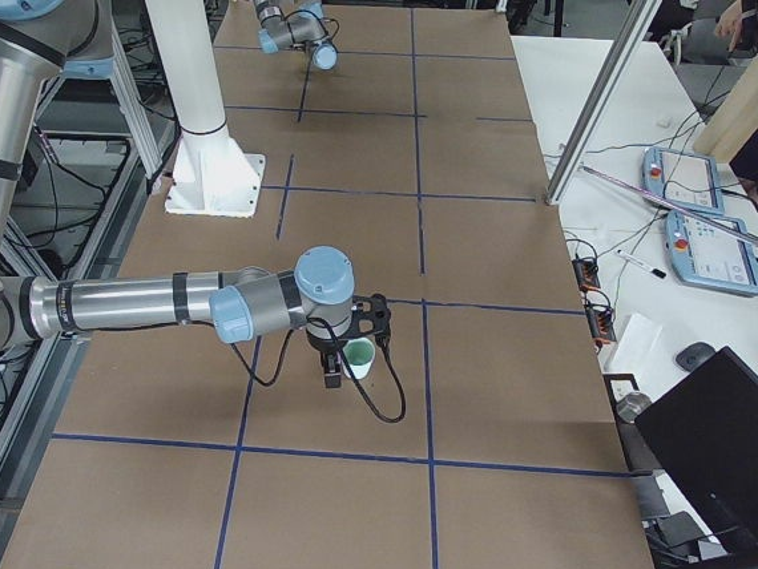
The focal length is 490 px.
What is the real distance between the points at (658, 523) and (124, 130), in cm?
157.2
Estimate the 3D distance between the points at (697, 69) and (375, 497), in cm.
302.3
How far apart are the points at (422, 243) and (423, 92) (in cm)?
75.3
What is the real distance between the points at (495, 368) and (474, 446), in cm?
19.7
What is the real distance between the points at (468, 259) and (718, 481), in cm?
71.4
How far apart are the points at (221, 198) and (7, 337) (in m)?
0.841
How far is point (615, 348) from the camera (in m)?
1.270
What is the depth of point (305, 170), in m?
1.531
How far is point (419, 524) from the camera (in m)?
0.939
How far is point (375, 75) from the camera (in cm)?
185.6
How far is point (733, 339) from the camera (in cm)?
130.3
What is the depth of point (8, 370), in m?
1.927
